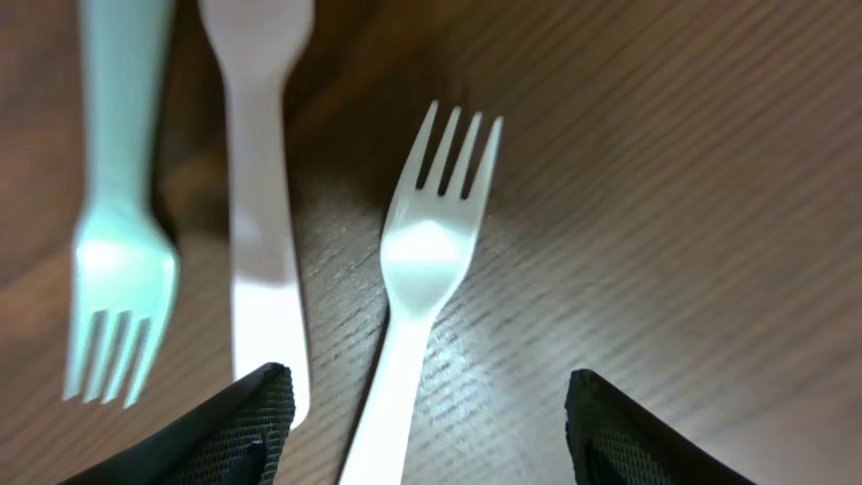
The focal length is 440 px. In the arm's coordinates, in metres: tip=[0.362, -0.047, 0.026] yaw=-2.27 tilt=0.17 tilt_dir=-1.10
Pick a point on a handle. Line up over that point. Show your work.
Handle: pixel (124, 24)
Going straight down, the gripper lands at: (419, 327)
Gap right in the picture ≈ -0.071 m
Gap up in the picture ≈ 0.080 m
Picture right, in the arm's axes = (cos(yaw), sin(yaw)) = (cos(-2.27), sin(-2.27)) = (-0.644, -0.765)
Picture up, in the arm's axes = (-sin(yaw), cos(yaw)) = (0.765, -0.644)
Move = gap right × picture right + gap up × picture up = -0.071 × (-0.644, -0.765) + 0.080 × (0.765, -0.644) = (0.107, 0.003) m
Target = tip + move = (0.362, -0.047) + (0.107, 0.003) = (0.469, -0.044) m
Distance to move = √(0.107² + 0.003²) = 0.107 m
Lined up before the move (within 0.02 m)? 0.107 ≥ 0.02, so no
